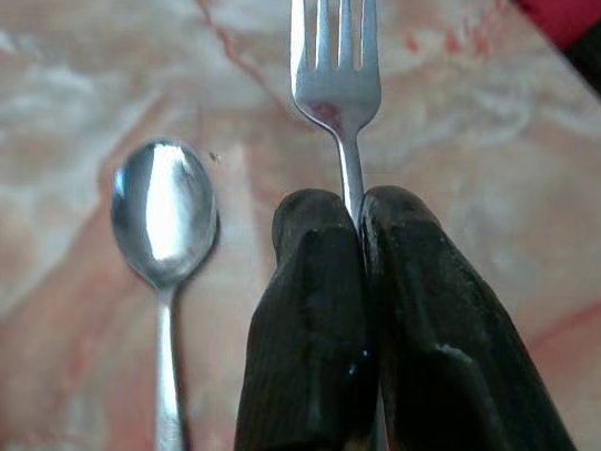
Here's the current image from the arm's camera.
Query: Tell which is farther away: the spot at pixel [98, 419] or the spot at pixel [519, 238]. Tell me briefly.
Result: Looks like the spot at pixel [519, 238].
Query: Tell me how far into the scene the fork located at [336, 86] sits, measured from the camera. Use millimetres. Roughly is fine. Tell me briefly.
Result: 133 mm from the camera.
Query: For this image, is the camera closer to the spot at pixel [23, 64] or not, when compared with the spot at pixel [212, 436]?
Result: No
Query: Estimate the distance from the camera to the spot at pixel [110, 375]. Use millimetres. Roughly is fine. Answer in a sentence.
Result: I'd say 159 mm.
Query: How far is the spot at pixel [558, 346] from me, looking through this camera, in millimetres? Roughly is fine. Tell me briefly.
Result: 174 mm or so.
